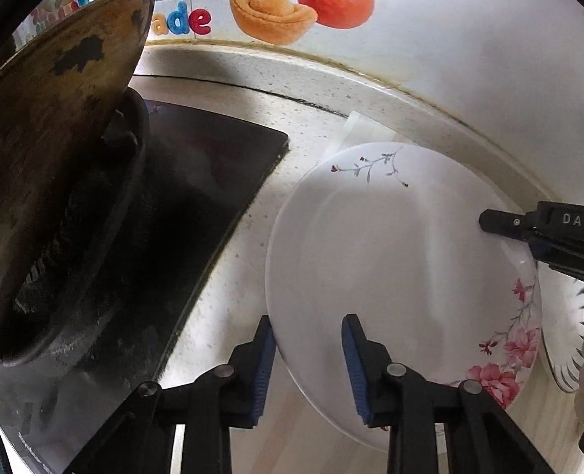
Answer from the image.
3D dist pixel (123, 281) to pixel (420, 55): 305 millimeters
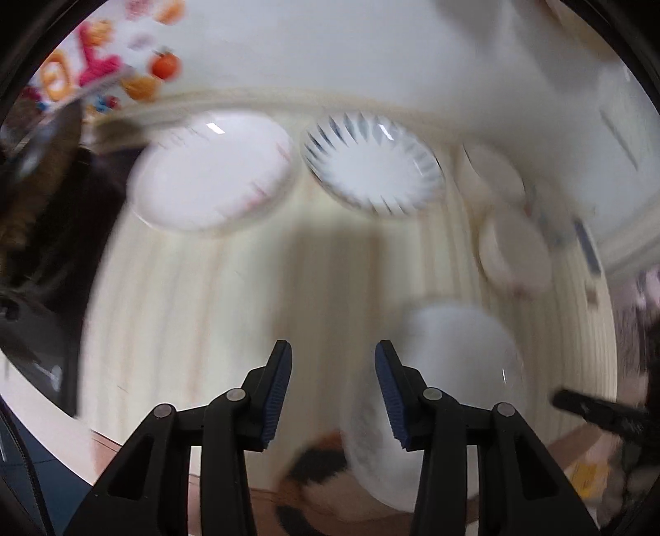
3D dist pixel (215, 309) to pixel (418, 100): 384 millimeters
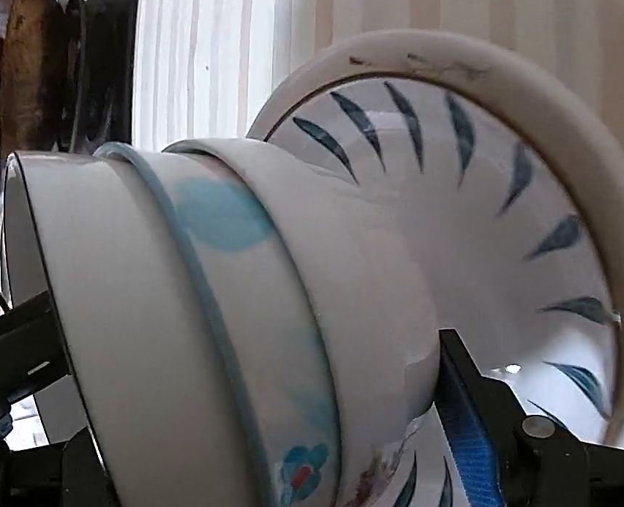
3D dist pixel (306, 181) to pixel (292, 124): 69 millimeters
